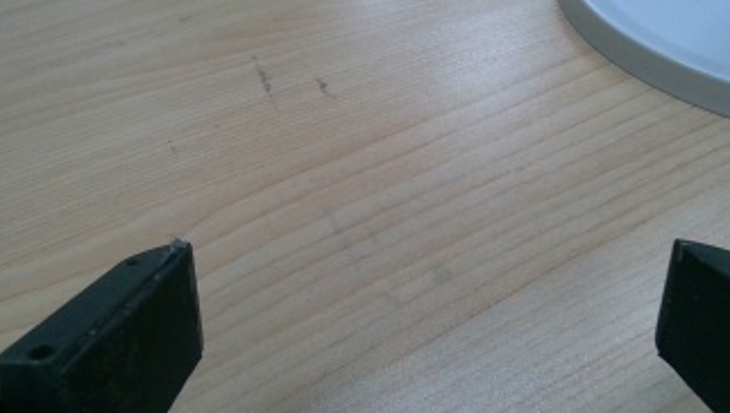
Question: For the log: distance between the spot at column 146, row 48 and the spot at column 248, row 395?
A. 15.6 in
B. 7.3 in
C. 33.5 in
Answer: B

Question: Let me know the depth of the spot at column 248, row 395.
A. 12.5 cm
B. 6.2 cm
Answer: A

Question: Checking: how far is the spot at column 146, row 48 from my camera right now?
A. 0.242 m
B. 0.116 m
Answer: A

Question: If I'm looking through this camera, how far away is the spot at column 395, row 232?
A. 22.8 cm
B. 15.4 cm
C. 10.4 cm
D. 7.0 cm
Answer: B

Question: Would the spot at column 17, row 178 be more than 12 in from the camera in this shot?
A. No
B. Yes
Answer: A

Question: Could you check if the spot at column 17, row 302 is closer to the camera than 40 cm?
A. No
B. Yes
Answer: B

